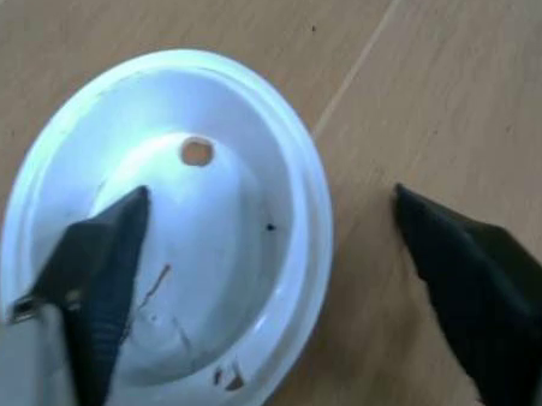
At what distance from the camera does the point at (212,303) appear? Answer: 12.5 centimetres
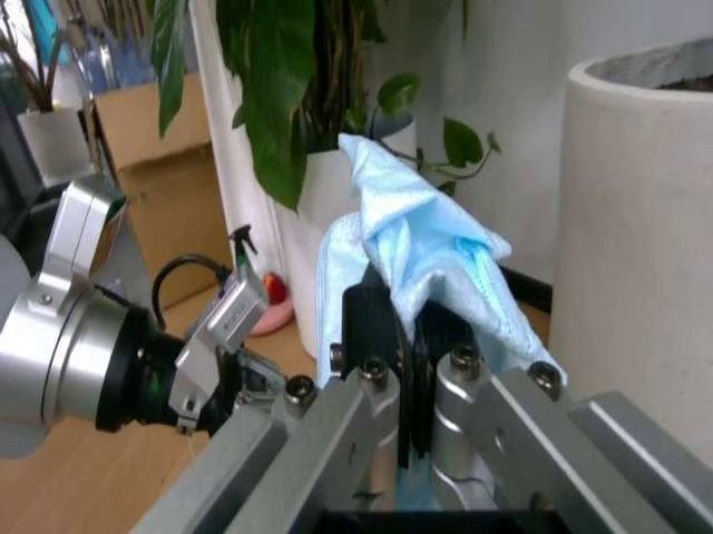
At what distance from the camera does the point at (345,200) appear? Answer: 71.0 centimetres
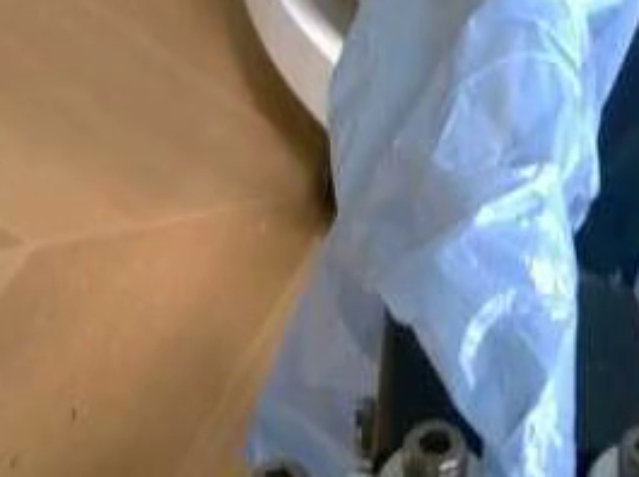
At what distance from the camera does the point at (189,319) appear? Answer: 48.0 centimetres
